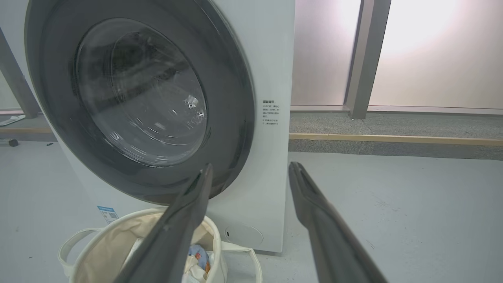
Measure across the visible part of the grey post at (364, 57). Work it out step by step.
Physical span ≈ 15.0 cm
Opposite edges: (352, 55), (378, 60)
Span in pixels = √((378 - 352)² + (60 - 55)²) = 26 px
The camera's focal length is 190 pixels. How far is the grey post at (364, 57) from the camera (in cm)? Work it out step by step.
Depth = focal length · physical span / span in pixels = 190 · 15.0 / 26 = 109.6 cm
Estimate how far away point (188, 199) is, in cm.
8.3
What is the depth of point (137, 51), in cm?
37.9
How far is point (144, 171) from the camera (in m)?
0.472
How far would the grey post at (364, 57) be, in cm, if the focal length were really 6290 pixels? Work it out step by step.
Depth = focal length · physical span / span in pixels = 6290 · 15.0 / 26 = 3628.8 cm
